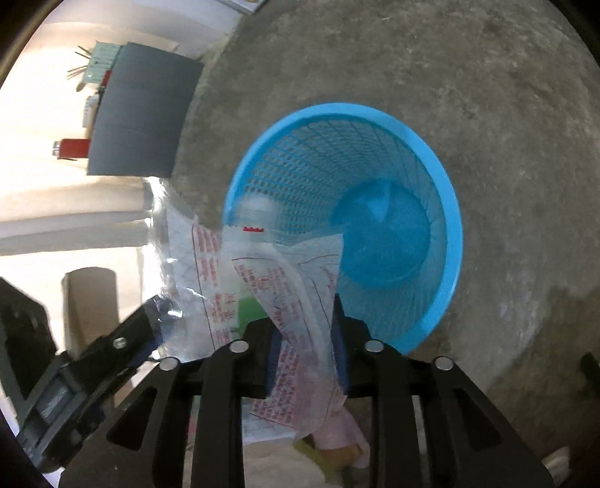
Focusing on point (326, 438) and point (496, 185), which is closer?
point (496, 185)

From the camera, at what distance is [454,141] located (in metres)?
0.28

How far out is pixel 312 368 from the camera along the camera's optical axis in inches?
3.80

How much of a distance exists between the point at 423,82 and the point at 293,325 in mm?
423

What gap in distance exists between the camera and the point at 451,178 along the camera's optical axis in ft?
0.94

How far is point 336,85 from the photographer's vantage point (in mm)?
382

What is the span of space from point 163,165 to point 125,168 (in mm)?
170

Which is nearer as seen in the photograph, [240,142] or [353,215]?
[353,215]

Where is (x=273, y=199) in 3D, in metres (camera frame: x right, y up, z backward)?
(-0.041, 0.060, -0.283)

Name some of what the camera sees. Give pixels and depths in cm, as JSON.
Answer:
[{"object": "dark grey cabinet", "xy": [138, 116], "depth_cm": 59.6}]

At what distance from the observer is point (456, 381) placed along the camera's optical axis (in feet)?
0.18

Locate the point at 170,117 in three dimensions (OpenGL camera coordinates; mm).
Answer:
(-544, 519, -701)

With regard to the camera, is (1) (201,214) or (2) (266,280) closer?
(2) (266,280)

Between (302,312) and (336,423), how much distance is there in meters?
0.47

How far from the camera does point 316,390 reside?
97 mm

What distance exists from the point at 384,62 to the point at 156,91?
0.82m

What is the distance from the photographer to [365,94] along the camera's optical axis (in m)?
0.35

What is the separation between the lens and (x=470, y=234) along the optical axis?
0.28 m
